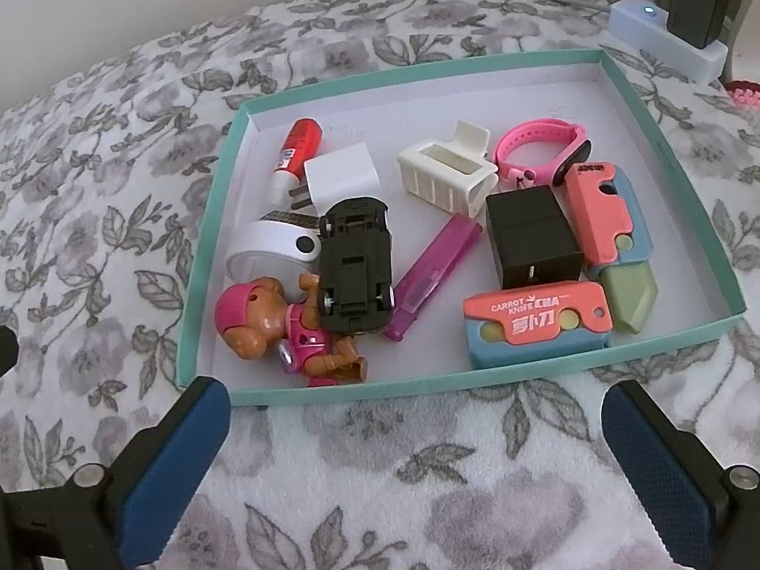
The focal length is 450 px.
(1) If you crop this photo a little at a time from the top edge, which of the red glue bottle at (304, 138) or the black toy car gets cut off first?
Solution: The red glue bottle.
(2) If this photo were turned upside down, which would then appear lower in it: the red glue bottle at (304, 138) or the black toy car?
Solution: The red glue bottle.
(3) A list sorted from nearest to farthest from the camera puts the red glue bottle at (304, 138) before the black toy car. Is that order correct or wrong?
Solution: Wrong.
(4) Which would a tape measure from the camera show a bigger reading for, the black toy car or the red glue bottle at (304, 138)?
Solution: The red glue bottle.
